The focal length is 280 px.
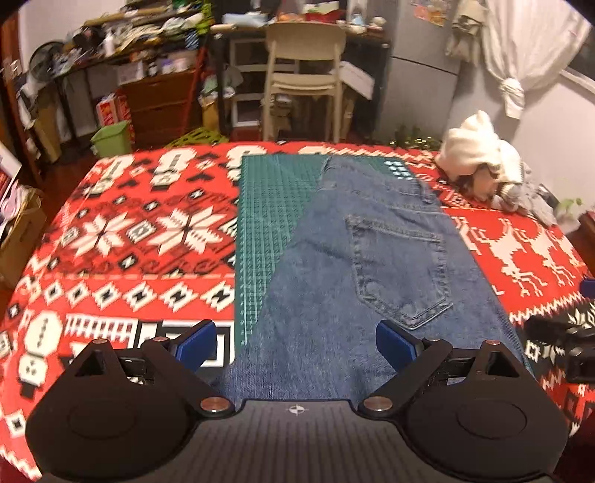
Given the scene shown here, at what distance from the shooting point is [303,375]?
0.649ft

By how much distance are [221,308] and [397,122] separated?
1.729 m

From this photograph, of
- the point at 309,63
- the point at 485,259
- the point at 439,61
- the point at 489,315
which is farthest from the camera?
the point at 309,63

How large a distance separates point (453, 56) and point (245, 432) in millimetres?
1914

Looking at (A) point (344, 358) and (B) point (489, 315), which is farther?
(B) point (489, 315)

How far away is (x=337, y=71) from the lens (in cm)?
103.5

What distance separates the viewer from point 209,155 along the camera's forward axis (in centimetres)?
45.9

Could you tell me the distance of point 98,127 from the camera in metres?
1.631

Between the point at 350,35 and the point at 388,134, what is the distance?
68.9 cm

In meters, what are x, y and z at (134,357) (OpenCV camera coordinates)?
(-0.056, 0.034, 0.079)

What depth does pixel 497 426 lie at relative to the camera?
0.042 m

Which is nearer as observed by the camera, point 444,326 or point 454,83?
point 444,326

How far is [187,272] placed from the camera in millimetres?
280

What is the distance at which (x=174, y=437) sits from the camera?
4.5 cm

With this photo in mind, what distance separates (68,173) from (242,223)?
1.985 metres

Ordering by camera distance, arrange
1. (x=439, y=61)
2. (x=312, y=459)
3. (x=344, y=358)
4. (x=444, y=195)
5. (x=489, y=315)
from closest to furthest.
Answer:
(x=312, y=459) < (x=344, y=358) < (x=489, y=315) < (x=444, y=195) < (x=439, y=61)

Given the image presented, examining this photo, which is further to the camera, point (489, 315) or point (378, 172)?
point (378, 172)

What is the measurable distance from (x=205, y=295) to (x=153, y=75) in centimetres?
175.4

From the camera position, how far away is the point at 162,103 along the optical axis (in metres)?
1.389

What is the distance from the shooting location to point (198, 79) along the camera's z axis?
133.2 cm

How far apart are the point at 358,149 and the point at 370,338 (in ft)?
1.341

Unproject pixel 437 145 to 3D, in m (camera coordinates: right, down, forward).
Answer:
(0.905, -0.735, 1.524)

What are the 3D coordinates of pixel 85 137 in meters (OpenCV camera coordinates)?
(-1.758, -1.007, 1.623)
